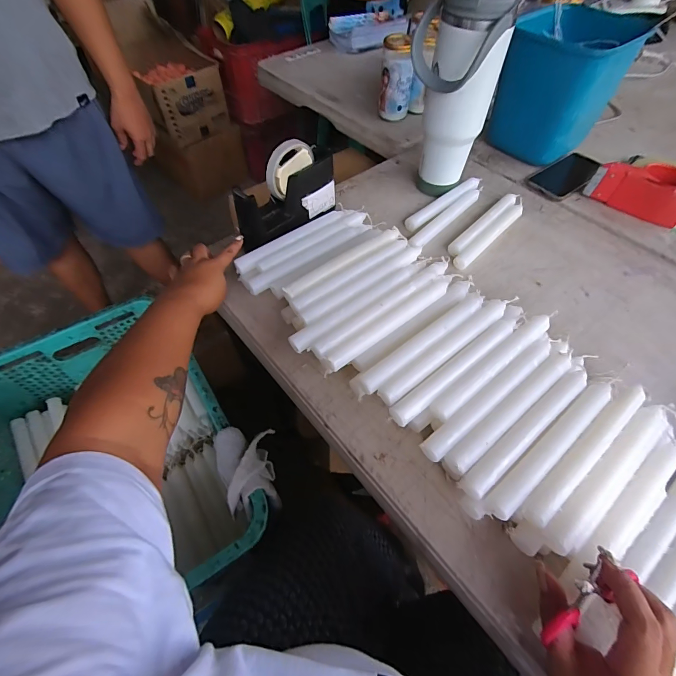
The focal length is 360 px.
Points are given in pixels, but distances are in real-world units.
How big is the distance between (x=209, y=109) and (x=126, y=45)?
45.6cm

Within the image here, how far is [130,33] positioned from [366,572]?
86.13 inches

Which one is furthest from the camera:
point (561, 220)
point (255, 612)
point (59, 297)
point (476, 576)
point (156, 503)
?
point (59, 297)

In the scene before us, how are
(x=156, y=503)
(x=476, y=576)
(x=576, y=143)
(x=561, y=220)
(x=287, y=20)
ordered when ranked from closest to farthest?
1. (x=156, y=503)
2. (x=476, y=576)
3. (x=561, y=220)
4. (x=576, y=143)
5. (x=287, y=20)

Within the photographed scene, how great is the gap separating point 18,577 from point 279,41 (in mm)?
1914

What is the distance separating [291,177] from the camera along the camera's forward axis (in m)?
0.531

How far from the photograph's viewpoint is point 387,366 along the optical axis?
387 millimetres

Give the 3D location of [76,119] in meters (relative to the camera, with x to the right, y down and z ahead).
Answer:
(-0.543, -0.455, 0.742)

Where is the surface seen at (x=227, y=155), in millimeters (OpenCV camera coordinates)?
(-532, -879, 1721)

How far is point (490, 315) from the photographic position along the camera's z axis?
0.432m

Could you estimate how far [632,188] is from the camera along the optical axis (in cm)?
61.5

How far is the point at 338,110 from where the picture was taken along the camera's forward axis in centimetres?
87.6

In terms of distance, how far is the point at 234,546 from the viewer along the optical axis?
0.466 meters

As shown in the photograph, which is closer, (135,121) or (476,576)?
(476,576)

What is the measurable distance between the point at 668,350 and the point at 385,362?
39.6 cm

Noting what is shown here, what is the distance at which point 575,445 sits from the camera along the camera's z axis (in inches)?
13.52

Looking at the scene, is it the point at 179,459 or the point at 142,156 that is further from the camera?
the point at 142,156

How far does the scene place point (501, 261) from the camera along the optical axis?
55.9 cm

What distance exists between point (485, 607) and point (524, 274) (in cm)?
43.5

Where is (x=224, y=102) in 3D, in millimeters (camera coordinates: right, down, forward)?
(-514, -1069, 1618)

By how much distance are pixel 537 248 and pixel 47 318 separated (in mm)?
1713

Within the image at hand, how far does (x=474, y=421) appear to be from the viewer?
13.99 inches
